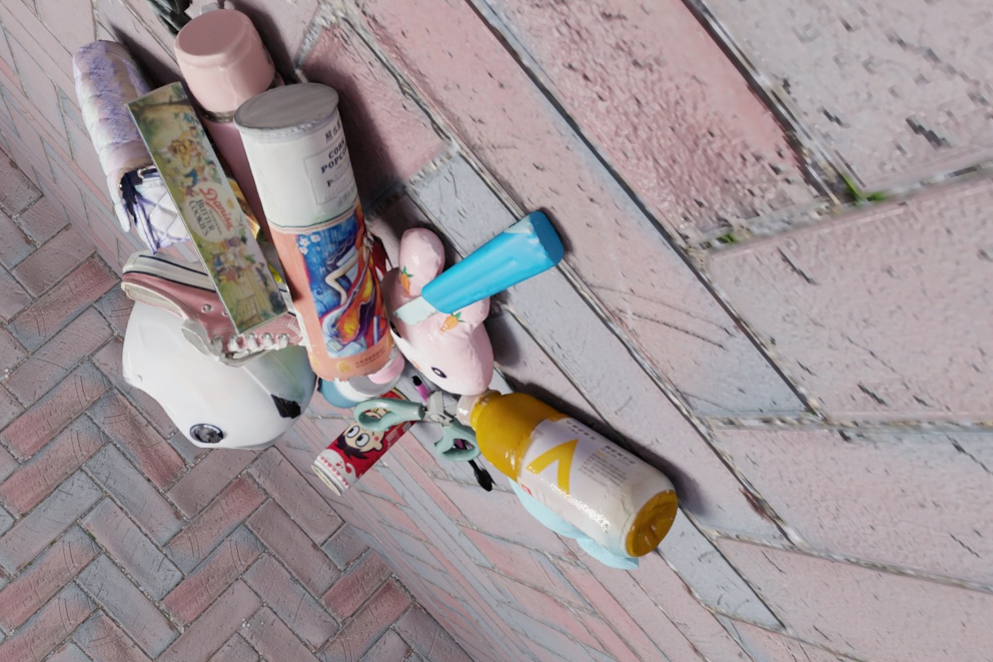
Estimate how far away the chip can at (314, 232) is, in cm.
66.4
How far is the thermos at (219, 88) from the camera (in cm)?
69.9
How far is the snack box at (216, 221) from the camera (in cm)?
72.5
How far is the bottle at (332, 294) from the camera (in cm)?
85.6
